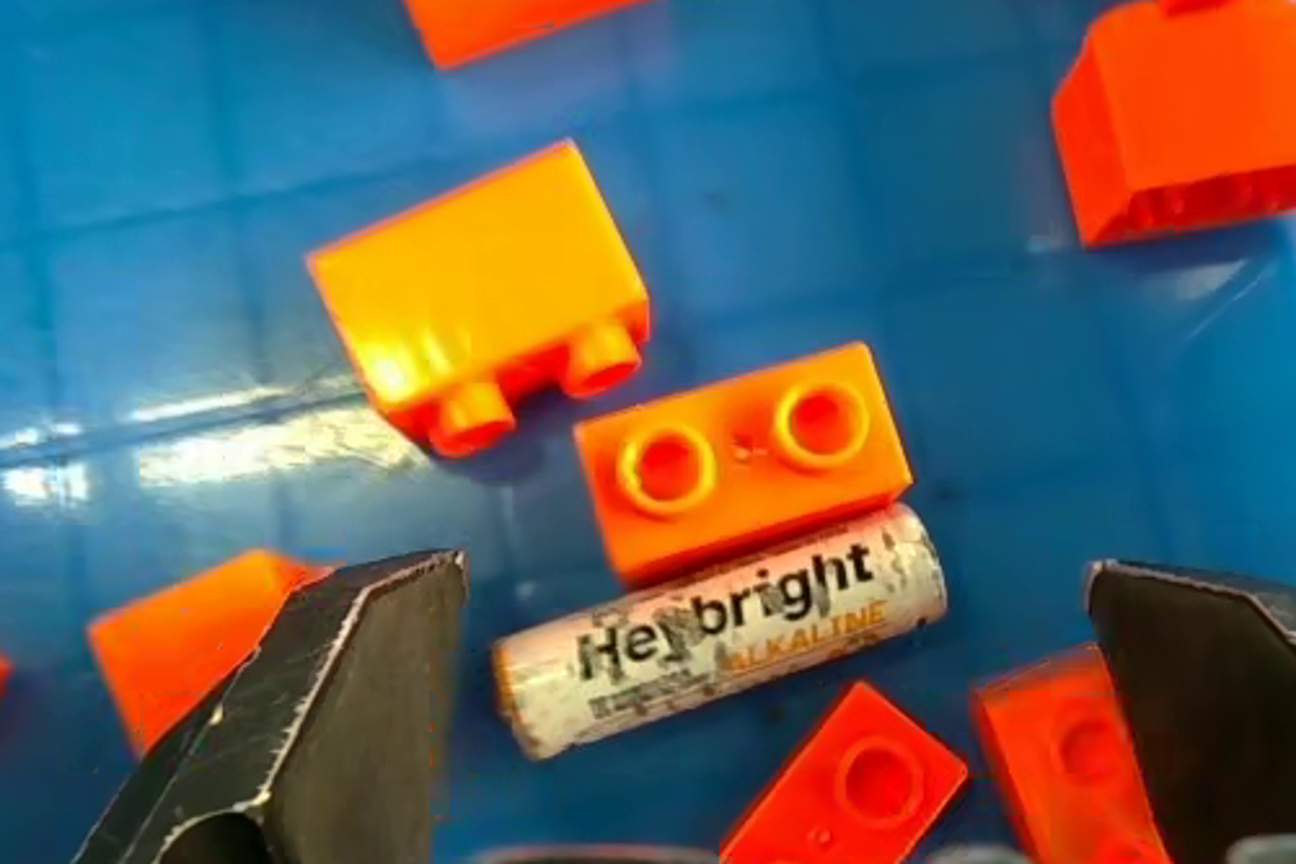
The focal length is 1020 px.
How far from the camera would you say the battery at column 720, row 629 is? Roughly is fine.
approx. 11 cm

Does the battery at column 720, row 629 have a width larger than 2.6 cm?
no

